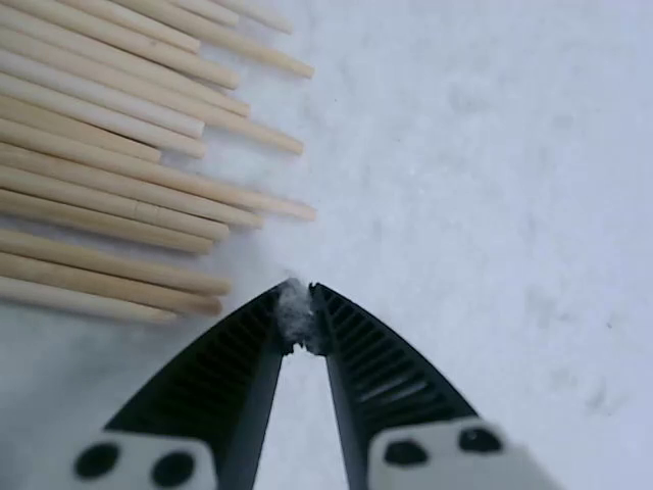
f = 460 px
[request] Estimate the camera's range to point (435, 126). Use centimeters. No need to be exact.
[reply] 17 cm.
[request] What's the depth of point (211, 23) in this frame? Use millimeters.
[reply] 140 mm.
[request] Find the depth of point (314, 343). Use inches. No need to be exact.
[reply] 5 in.
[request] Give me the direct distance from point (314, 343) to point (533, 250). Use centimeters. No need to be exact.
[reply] 11 cm.
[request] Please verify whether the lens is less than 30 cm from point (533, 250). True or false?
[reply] True.
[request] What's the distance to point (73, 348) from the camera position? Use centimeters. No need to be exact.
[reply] 12 cm.
